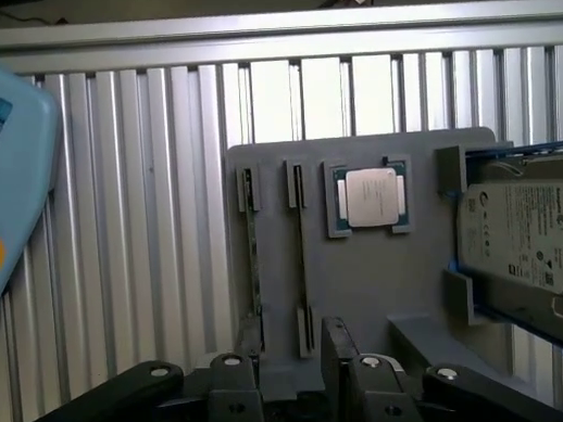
depth of the hard drive at pixel (523, 233) (m) ... 0.255
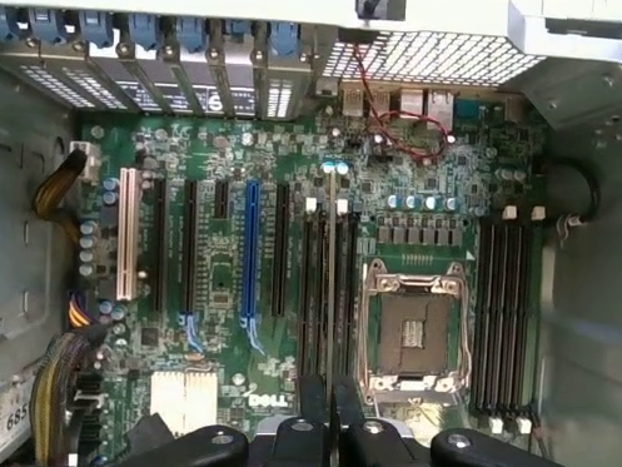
depth of the spot at (532, 466) (m) ... 0.092
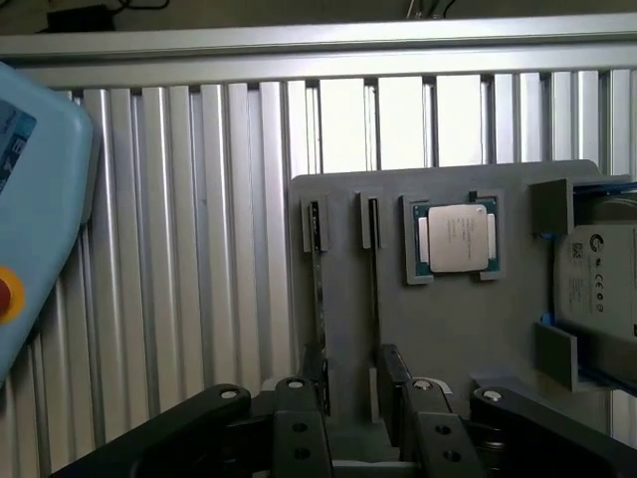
depth of the spot at (233, 413) (m) ... 0.096
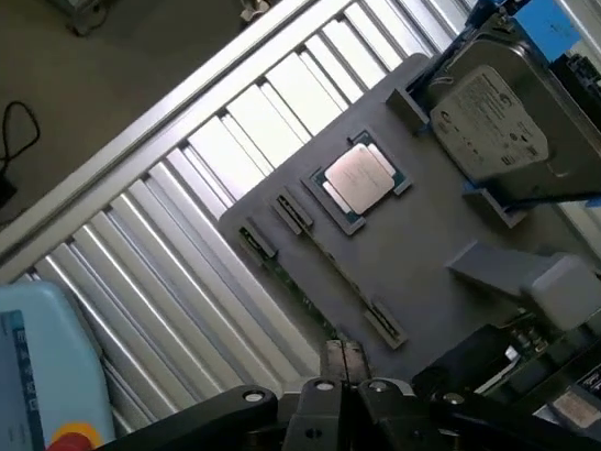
depth of the grey fixture tray at pixel (427, 226) (m) ... 0.335
